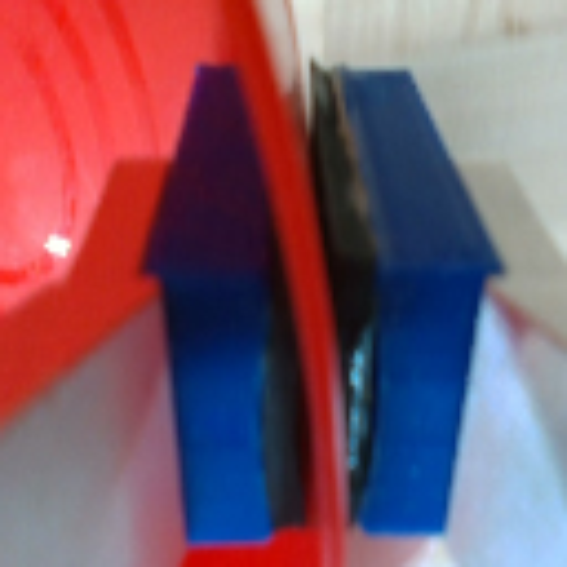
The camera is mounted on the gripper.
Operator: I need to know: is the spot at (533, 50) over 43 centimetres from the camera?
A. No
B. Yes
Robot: A
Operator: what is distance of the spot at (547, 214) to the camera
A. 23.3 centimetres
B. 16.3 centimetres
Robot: A
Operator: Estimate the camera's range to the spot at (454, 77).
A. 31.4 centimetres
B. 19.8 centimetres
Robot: B
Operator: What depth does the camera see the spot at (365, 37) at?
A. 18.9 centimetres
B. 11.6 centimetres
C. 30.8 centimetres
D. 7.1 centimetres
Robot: A
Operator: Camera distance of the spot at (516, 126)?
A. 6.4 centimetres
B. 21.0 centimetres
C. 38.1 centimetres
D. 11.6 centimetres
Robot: B
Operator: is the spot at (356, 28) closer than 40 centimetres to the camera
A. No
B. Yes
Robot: B
